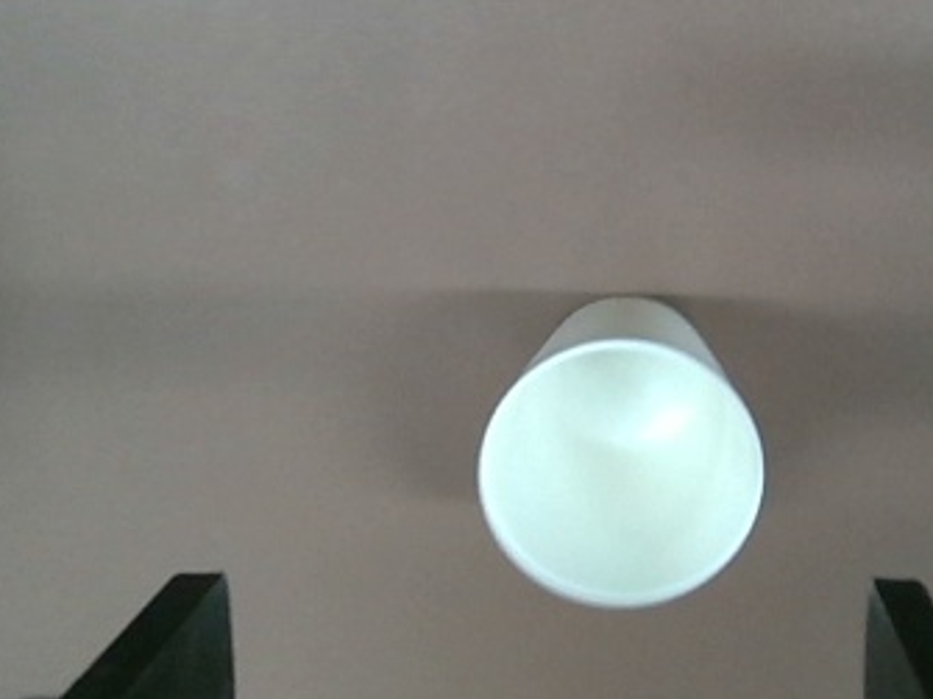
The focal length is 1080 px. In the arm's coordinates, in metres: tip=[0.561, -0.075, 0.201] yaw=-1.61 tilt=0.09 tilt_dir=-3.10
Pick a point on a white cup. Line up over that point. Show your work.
White cup: pixel (622, 446)
Where the gripper would land: (578, 327)
Offset right in the image ~ 0.013 m
Offset up in the image ~ -0.052 m
Image right, in the arm's axes = (cos(yaw), sin(yaw)) = (cos(-1.61), sin(-1.61)) = (-0.039, -0.999)
Image up, in the arm's axes = (-sin(yaw), cos(yaw)) = (0.999, -0.039)
Move = offset right * image right + offset up * image up = 0.013 * (-0.039, -0.999) + (-0.052) * (0.999, -0.039) = (-0.052, -0.011) m
Goal = tip + move = (0.561, -0.075) + (-0.052, -0.011) = (0.509, -0.086) m
Distance to move = sqrt((-0.052)**2 + (-0.011)**2) = 0.053 m
Already lined up (within 0.02 m)? 0.053 >= 0.02, so no
